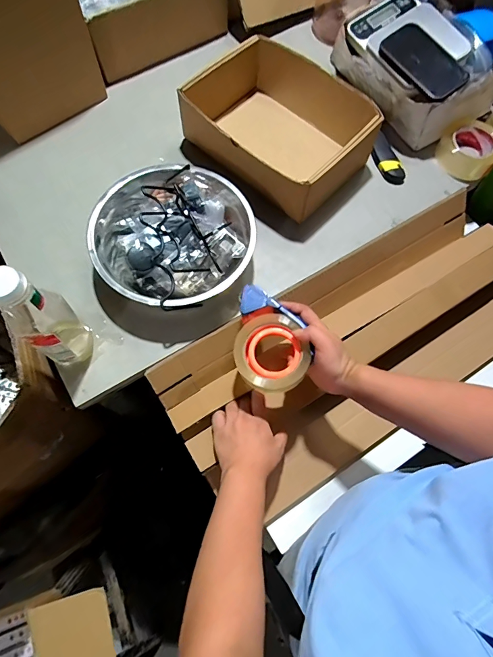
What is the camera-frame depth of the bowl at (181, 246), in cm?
61.0
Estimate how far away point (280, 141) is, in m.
0.648
